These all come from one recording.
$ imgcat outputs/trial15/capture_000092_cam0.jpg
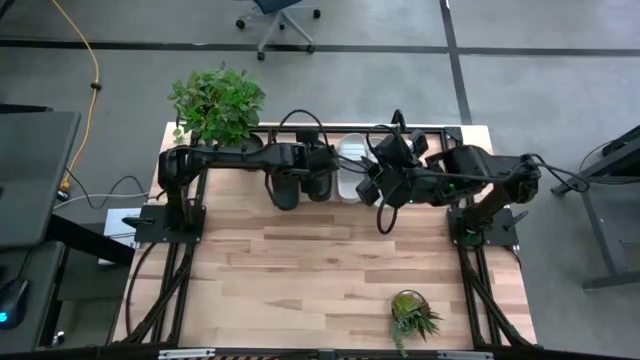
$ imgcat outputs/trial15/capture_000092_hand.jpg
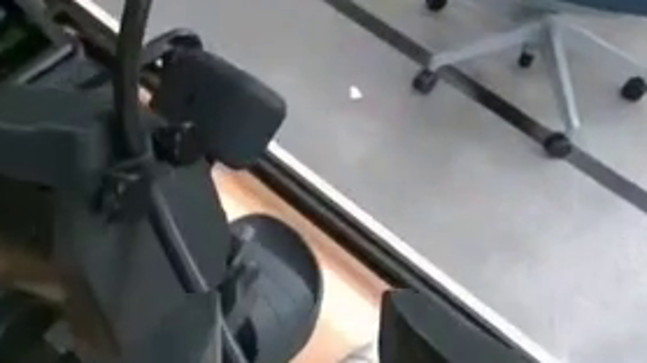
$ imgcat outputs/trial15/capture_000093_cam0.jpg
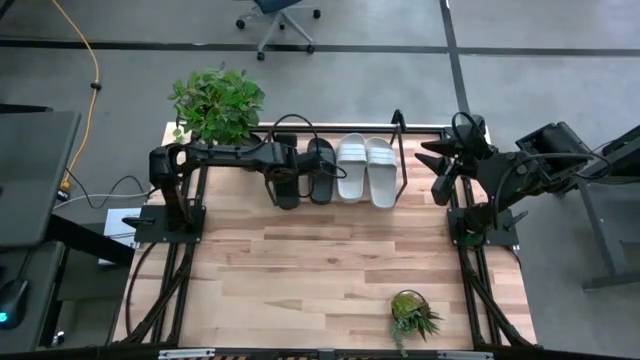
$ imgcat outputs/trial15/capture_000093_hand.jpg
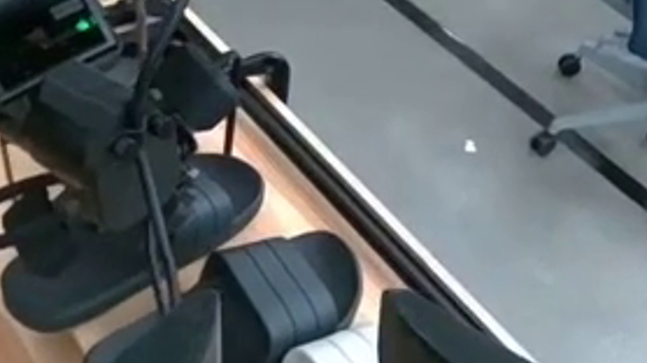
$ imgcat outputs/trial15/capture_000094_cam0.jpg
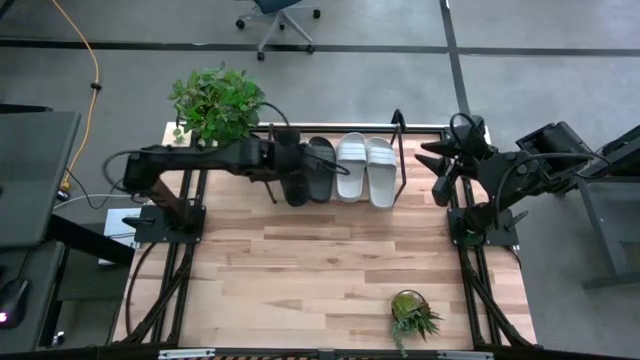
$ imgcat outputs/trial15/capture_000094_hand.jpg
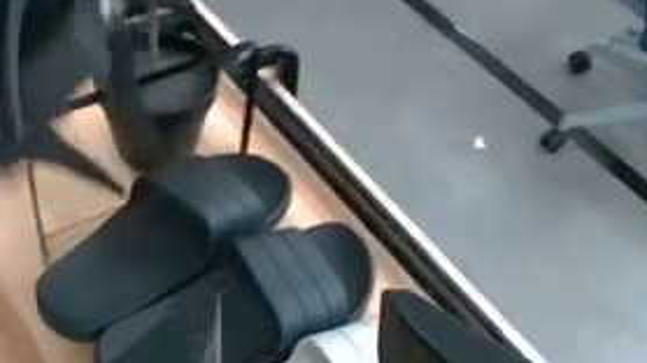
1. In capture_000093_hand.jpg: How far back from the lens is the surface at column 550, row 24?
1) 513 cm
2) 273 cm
2
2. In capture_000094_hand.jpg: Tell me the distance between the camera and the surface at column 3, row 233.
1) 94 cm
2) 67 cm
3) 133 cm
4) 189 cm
2
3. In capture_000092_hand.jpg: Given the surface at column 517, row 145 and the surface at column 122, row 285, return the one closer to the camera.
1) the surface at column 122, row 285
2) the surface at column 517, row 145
1
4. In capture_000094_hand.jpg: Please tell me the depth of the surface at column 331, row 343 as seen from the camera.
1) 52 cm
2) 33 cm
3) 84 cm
1
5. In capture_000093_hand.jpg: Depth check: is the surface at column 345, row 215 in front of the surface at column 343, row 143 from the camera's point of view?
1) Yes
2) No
1
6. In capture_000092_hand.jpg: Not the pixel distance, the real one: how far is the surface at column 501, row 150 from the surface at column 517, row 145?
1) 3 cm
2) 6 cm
2
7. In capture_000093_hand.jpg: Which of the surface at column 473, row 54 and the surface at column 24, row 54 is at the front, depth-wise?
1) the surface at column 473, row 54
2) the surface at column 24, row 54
2
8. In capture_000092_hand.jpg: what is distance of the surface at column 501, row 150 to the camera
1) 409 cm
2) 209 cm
2
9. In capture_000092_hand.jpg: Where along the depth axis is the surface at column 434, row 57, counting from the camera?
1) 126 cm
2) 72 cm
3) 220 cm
3
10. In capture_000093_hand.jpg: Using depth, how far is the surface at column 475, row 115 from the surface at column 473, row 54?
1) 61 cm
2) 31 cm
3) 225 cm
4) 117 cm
2
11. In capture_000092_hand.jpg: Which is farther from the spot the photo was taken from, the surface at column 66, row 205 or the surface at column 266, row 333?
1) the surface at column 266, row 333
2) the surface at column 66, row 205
1
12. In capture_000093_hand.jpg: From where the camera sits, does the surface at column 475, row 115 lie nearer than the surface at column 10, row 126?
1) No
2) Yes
1
